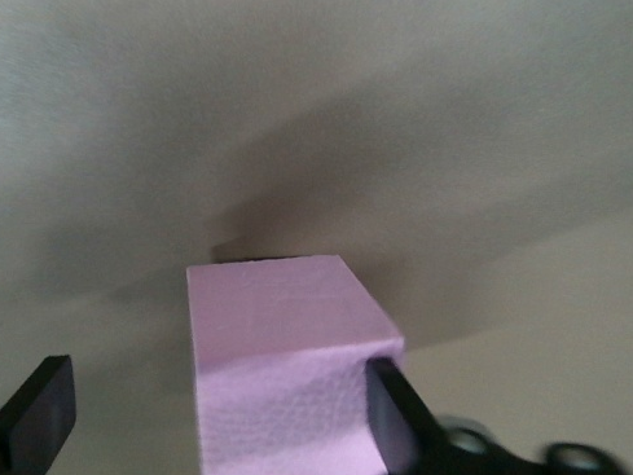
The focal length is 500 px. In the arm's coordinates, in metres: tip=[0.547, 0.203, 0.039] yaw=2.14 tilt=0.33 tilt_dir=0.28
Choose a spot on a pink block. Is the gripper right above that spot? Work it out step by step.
Pink block: at (285, 372)
Spot straight below the gripper: (222, 360)
Gap right in the picture ~ 0.021 m
Gap up in the picture ~ 0.015 m, ignoring height (the point only appears below the landing spot because of the viewpoint)
Picture right, in the arm's axes = (cos(yaw), sin(yaw)) = (cos(2.14), sin(2.14)) = (-0.539, 0.842)
Picture up, in the arm's axes = (-sin(yaw), cos(yaw)) = (-0.842, -0.539)
Move = gap right * picture right + gap up * picture up = 0.021 * (-0.539, 0.842) + 0.015 * (-0.842, -0.539) = (-0.024, 0.010) m
Target = tip + move = (0.547, 0.203) + (-0.024, 0.010) = (0.523, 0.213) m
Distance to move = sqrt((-0.024)**2 + 0.010**2) = 0.026 m
Lined up (within 0.02 m)? 0.026 >= 0.02, so no
